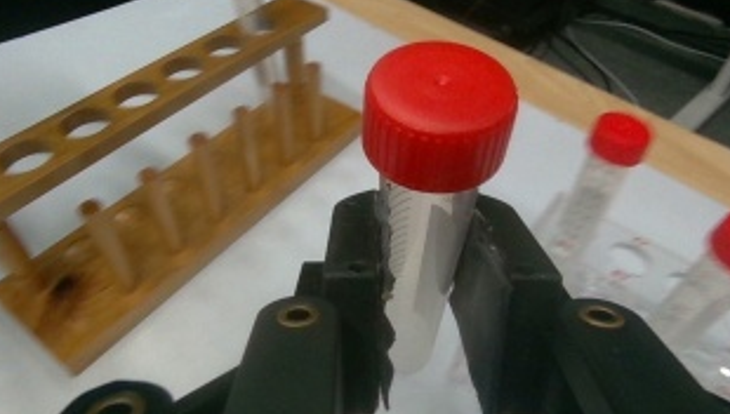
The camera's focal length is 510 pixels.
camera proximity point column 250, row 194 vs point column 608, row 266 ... Point column 608, row 266.
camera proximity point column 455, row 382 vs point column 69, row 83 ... Point column 455, row 382.
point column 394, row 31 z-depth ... 52.1 centimetres.
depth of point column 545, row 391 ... 7.8 centimetres.
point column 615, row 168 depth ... 18.8 centimetres.
